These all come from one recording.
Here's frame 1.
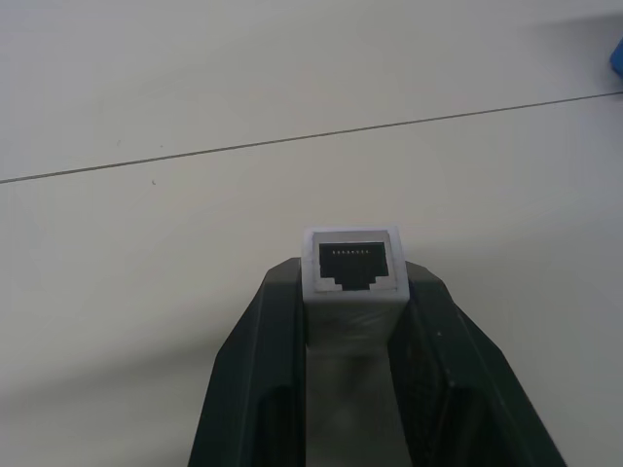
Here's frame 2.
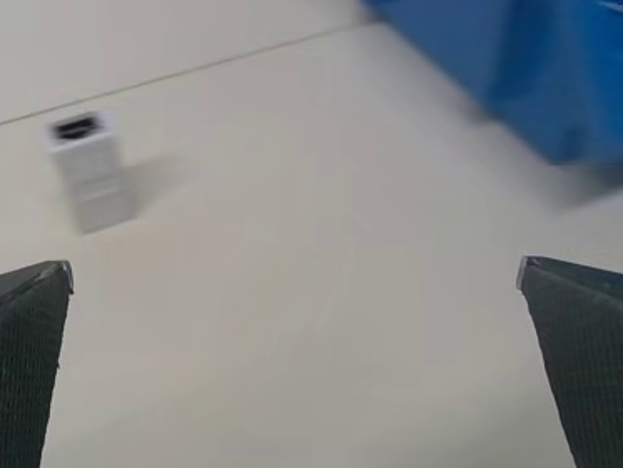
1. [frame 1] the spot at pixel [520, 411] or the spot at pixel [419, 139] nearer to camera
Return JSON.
{"answer": "spot at pixel [520, 411]"}
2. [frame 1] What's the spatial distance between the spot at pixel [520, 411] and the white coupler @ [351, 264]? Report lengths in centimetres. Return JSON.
{"answer_cm": 3.6}
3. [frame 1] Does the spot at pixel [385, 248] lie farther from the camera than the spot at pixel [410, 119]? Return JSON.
{"answer": false}
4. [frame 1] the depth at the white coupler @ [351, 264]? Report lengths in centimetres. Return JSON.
{"answer_cm": 7.5}
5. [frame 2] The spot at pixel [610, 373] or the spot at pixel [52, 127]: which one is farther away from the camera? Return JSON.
{"answer": "spot at pixel [52, 127]"}
